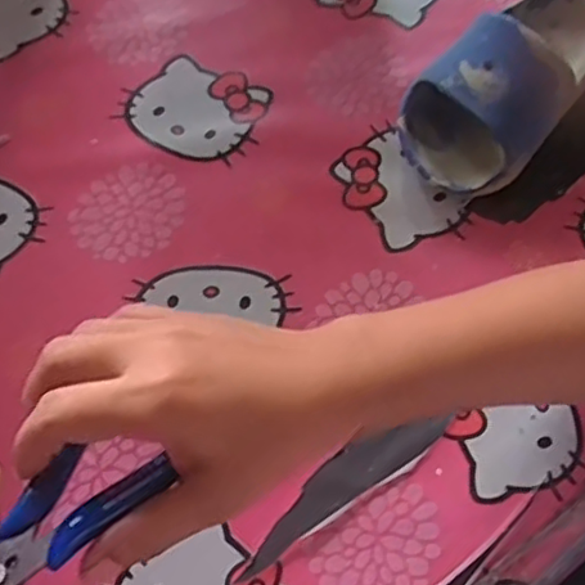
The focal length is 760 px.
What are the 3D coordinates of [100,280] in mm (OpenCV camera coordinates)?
(-108, -7, 446)

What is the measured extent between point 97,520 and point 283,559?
11.6cm

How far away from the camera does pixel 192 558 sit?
0.38 metres

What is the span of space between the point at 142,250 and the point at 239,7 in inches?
7.66

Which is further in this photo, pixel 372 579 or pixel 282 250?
pixel 282 250

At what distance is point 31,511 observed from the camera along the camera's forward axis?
305 mm

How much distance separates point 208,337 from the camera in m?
0.30

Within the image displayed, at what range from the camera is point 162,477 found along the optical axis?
1.001 ft

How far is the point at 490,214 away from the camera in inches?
17.51

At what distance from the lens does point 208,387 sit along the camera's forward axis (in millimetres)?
280

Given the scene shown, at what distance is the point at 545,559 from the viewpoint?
0.37 meters

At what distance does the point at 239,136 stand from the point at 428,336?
225 mm

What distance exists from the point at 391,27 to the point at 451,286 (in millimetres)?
195

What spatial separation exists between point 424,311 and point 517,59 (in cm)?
19.1

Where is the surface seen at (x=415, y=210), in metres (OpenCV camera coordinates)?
(0.075, -0.050, 0.452)

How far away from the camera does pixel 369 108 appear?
483 millimetres

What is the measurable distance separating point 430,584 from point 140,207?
26.6cm

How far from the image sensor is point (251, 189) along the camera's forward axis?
1.532ft

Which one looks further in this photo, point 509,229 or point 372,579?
point 509,229

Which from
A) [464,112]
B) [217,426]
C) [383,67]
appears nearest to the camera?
[217,426]

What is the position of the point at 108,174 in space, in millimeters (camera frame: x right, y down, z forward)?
(-111, -73, 475)

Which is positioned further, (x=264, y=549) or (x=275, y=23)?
(x=275, y=23)

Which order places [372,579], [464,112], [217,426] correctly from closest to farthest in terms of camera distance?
[217,426] < [372,579] < [464,112]
